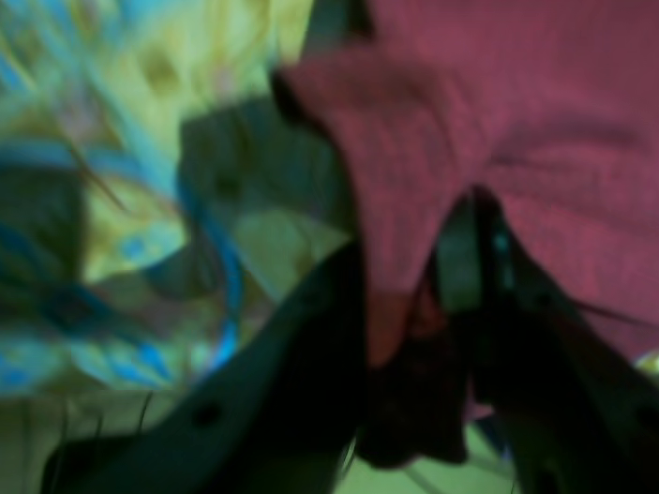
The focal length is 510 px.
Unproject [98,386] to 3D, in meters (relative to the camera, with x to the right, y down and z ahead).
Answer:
(-0.066, 0.042, 0.169)

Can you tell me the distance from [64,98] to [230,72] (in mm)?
41

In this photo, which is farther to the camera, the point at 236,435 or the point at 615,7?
the point at 615,7

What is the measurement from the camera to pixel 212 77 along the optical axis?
0.150 m

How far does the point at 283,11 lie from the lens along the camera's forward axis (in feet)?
0.487

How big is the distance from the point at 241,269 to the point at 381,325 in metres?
0.079

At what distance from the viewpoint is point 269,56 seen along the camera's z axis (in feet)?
0.496

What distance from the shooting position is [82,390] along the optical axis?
168 mm

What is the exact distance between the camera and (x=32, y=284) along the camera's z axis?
0.517ft

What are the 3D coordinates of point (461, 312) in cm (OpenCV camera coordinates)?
(2.5, 1.2, 9.4)

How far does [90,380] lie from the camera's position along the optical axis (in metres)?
0.167

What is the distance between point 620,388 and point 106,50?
143 mm

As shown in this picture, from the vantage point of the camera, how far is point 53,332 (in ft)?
0.530

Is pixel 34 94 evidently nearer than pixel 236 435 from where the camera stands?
No

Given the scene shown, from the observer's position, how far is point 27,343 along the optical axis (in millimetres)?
161

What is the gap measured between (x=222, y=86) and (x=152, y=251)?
2.01 inches

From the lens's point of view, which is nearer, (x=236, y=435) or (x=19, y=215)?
(x=236, y=435)

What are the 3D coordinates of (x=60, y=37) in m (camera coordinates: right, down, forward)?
(-0.064, -0.052, 0.143)

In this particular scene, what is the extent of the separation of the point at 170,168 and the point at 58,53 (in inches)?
1.43

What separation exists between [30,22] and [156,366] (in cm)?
9.7

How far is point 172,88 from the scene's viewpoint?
0.150m
